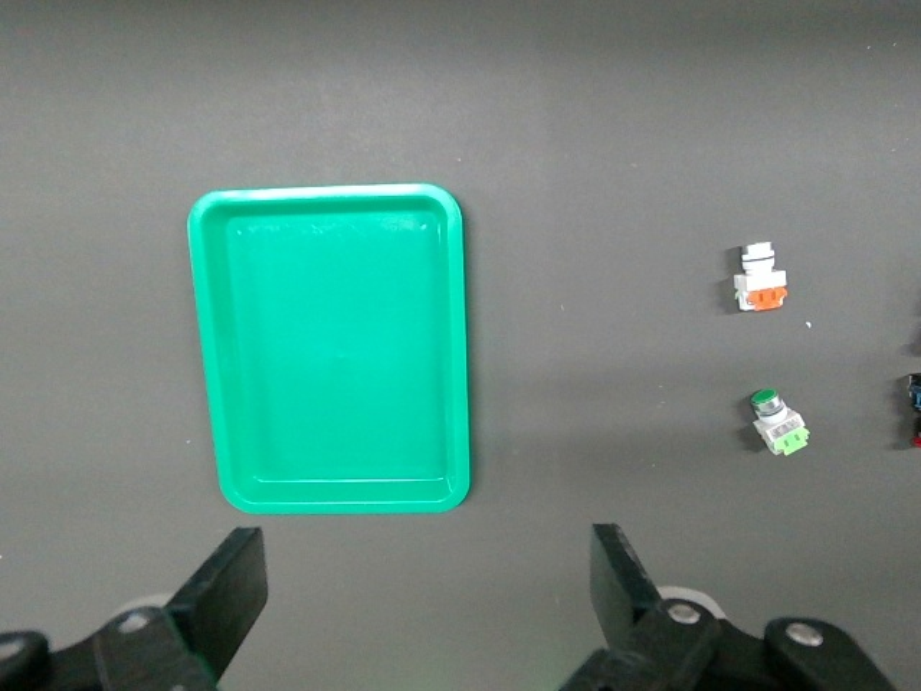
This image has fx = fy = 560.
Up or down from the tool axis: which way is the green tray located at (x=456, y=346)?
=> up
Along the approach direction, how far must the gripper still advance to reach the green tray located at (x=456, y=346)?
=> 383 mm
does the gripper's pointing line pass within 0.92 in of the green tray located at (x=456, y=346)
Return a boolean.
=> false
